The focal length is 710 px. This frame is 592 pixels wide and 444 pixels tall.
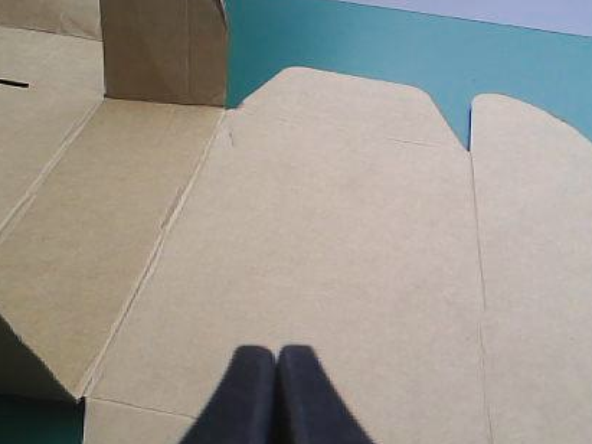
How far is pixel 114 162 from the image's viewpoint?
470 millimetres

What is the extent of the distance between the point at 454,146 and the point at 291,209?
147mm

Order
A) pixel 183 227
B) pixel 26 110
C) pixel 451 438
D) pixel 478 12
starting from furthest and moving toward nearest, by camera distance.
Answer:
pixel 478 12 → pixel 26 110 → pixel 183 227 → pixel 451 438

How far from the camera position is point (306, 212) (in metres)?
0.45

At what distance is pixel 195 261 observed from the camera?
401mm

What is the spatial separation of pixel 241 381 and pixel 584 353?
12.38 inches

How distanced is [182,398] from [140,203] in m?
0.15

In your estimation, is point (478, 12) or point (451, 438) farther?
point (478, 12)

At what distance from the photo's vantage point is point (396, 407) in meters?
0.34

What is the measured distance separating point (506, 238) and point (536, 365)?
99 millimetres

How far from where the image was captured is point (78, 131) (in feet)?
1.63

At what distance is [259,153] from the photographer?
493 millimetres

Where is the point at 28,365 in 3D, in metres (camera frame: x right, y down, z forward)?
(-0.108, 0.058, 0.286)

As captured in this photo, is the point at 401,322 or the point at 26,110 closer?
the point at 401,322

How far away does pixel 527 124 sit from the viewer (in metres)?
0.55

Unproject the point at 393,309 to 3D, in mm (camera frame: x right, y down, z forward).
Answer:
(52, 47, 386)

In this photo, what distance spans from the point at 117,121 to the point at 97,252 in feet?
0.47

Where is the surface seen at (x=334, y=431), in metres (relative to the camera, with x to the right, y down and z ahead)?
(0.005, 0.026, 0.090)

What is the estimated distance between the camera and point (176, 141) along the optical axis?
496 mm

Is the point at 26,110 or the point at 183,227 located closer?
the point at 183,227

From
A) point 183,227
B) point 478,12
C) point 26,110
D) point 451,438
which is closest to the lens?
point 451,438

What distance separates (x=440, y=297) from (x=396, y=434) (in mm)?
96

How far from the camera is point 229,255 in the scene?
0.41 metres
